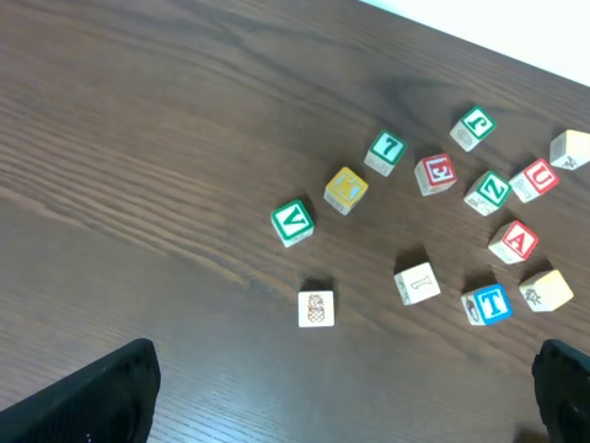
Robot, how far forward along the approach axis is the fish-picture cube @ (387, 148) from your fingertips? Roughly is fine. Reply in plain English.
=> In the pointing direction, the distance still to close between the jaws and the fish-picture cube @ (387, 148) is 32 cm.
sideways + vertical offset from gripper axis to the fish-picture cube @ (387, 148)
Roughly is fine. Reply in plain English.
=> The alignment correction needed for the fish-picture cube @ (387, 148) in the tool frame is 4 cm to the right and 4 cm down.
